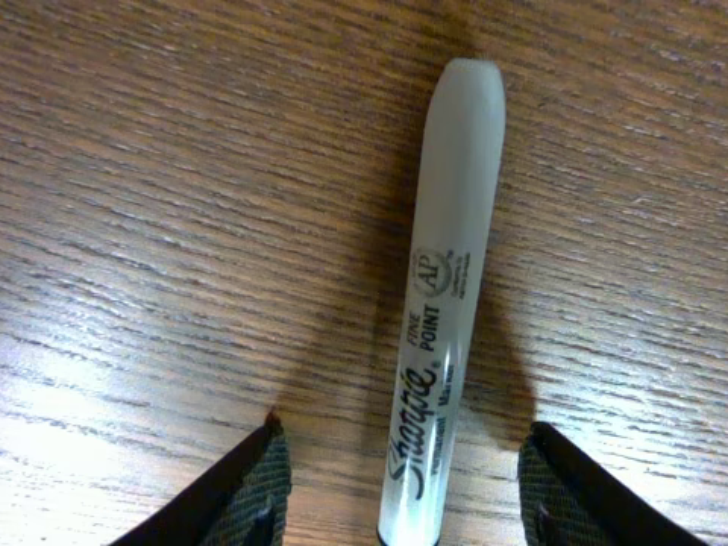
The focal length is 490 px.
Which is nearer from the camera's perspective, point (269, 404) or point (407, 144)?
point (407, 144)

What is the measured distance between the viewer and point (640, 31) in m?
0.064

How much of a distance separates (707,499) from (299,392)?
0.091 meters

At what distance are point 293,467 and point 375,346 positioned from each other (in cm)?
3.4

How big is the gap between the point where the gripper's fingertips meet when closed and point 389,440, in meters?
0.009

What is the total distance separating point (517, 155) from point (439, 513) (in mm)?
65

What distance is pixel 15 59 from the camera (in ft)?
0.237

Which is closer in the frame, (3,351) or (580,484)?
(580,484)

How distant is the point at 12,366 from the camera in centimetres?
9.4

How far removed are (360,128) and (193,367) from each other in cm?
5.3

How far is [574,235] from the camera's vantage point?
0.077 meters

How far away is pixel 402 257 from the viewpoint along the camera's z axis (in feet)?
0.264

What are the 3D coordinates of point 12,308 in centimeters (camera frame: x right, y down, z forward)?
(-5.9, 0.6, 8.9)

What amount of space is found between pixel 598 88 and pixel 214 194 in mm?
59

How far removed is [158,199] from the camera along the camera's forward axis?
7.9 centimetres

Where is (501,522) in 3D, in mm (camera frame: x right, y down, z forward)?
(30, 55, 105)

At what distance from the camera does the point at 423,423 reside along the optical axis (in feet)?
0.261

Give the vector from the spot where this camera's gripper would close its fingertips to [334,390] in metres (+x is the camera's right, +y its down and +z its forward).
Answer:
(-0.014, -0.012, -0.002)

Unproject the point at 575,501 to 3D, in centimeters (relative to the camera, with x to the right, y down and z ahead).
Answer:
(2.8, 3.0, 6.3)

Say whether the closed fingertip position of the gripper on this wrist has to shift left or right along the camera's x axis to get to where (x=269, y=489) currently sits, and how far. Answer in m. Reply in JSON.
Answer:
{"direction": "left", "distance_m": 0.025}

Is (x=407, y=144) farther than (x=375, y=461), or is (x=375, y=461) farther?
(x=375, y=461)

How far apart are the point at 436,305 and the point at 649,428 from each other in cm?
5.7

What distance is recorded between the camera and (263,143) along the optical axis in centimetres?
7.4

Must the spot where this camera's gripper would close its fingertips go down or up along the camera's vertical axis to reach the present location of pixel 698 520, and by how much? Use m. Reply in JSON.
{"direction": "down", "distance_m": 0.022}

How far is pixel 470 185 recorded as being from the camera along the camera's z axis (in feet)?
0.218
